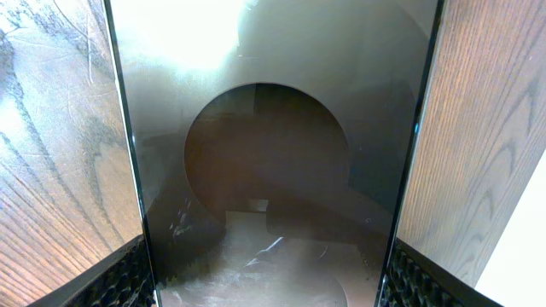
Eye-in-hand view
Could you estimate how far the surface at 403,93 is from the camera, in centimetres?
approx. 8 centimetres
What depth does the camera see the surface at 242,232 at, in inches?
approx. 3 inches
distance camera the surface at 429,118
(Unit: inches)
approx. 12 inches
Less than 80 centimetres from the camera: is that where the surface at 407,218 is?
yes
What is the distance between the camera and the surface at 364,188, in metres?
approx. 0.08 metres
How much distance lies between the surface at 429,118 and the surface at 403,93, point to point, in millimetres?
approx. 280 millimetres
